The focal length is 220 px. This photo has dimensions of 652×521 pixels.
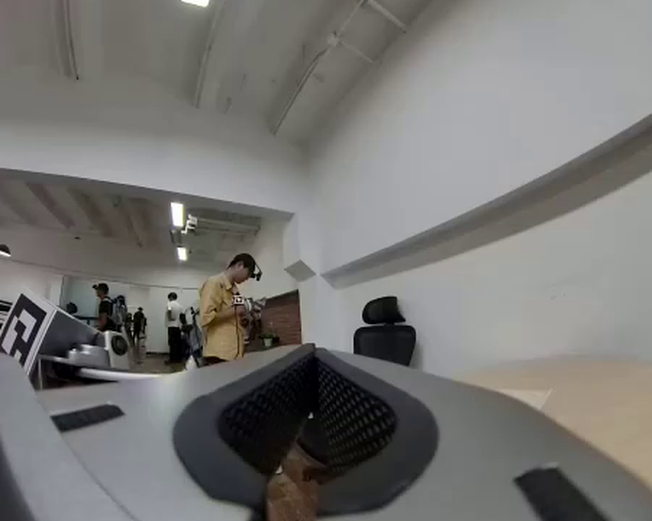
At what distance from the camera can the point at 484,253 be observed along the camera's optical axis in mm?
952

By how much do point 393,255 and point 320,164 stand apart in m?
1.21

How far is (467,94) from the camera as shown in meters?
0.84

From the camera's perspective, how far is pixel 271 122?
2.15 metres

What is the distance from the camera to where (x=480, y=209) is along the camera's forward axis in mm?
885

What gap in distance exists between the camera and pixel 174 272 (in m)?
5.18

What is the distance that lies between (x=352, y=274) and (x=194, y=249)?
477.0 cm

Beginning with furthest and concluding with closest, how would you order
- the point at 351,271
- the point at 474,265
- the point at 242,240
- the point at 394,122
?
the point at 242,240, the point at 351,271, the point at 394,122, the point at 474,265

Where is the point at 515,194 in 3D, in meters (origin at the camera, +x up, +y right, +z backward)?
(0.258, 0.809, -0.758)

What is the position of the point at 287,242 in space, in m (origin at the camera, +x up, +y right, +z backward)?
(0.175, -0.377, -2.158)

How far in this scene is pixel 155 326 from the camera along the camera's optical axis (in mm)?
4620

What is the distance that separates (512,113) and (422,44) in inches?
35.72

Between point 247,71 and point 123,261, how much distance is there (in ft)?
18.60

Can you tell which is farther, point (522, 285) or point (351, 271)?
point (351, 271)

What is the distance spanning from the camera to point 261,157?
2017 millimetres

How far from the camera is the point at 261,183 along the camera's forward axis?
76.22 inches

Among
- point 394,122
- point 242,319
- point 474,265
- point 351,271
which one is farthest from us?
point 351,271

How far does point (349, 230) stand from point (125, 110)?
2.29 m

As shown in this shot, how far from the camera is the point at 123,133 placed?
4.214 ft

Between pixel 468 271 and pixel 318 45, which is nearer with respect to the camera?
pixel 468 271

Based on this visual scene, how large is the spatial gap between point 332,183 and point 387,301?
1.11 meters

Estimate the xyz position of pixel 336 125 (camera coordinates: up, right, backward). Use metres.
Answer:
(1.274, 0.111, -1.865)

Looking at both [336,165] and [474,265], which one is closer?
[474,265]
